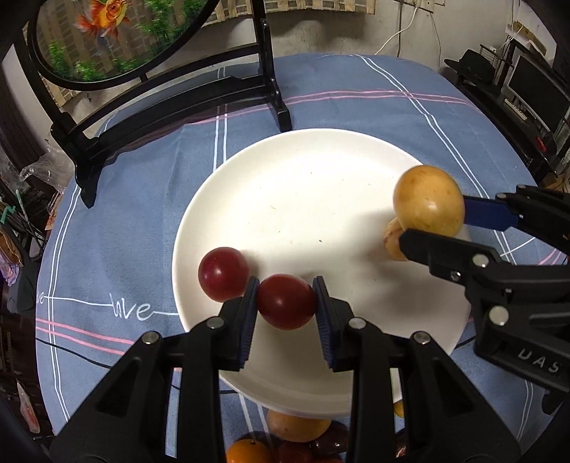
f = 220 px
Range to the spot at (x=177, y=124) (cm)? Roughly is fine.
30 cm

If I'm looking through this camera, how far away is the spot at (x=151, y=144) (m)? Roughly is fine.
0.29 m

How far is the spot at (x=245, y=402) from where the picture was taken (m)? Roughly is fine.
0.13 m

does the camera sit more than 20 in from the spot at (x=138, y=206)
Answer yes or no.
no

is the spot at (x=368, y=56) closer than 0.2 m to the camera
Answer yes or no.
no

